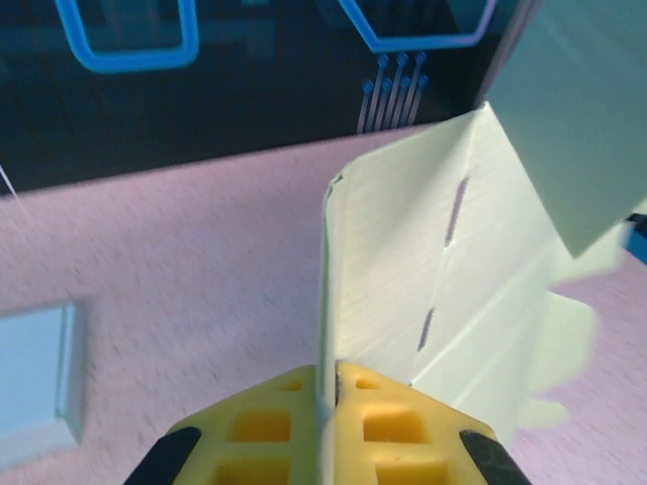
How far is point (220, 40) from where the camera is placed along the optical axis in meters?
0.47

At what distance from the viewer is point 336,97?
60.3 cm

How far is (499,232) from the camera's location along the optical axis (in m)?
0.14

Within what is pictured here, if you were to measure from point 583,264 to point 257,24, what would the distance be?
443 mm

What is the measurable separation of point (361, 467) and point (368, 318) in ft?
0.15

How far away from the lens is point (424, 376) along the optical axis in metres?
0.14

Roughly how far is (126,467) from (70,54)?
404 millimetres

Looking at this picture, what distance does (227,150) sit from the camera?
0.58 meters

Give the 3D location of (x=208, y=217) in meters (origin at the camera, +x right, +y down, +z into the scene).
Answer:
(-0.144, -0.030, 0.494)

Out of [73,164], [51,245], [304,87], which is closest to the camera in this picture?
[51,245]

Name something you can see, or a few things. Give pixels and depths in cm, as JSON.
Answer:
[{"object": "light blue box", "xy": [35, 379], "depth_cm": 29.4}, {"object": "paper box", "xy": [445, 263], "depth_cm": 12.0}]

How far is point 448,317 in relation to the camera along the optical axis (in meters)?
0.14

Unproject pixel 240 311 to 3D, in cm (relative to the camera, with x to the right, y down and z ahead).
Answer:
(-8.6, 7.2, 40.7)

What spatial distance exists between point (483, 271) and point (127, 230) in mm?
431

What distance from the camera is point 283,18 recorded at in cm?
48.8

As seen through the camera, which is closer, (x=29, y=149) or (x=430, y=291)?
(x=430, y=291)

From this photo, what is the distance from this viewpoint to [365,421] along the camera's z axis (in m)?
0.07

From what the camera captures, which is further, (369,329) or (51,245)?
(51,245)
